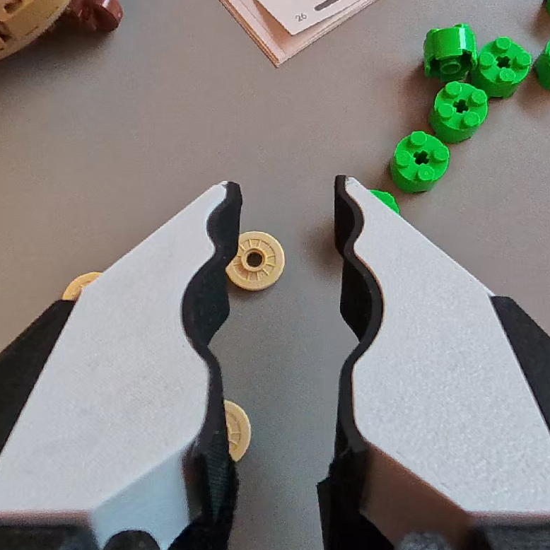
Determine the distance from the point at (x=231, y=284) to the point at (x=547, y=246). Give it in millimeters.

about 95 millimeters

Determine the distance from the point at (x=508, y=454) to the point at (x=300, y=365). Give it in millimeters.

about 95 millimeters

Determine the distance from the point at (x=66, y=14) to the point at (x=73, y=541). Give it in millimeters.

about 159 millimeters

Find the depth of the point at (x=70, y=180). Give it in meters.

about 0.177 meters

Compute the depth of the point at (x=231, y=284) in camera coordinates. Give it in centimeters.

about 16.8 centimeters

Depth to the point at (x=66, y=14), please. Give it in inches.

about 6.8 inches

